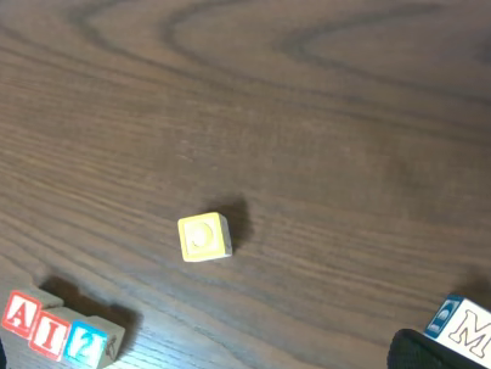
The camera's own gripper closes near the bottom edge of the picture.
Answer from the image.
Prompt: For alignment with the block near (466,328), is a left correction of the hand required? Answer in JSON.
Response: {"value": false}

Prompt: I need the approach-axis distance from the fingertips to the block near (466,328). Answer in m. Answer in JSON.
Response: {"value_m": 0.10}

